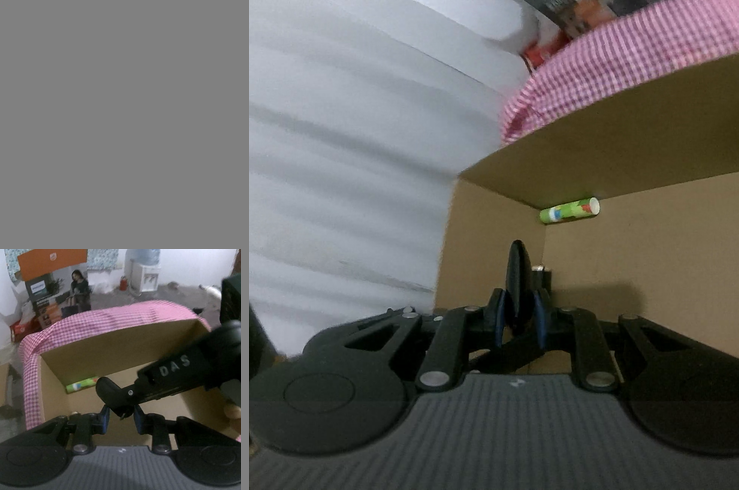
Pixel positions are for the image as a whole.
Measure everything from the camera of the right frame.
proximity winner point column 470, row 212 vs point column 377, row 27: point column 470, row 212
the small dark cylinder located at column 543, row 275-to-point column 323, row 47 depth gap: 54cm
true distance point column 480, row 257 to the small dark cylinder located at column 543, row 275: 7cm
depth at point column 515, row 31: 114cm
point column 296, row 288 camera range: 88cm
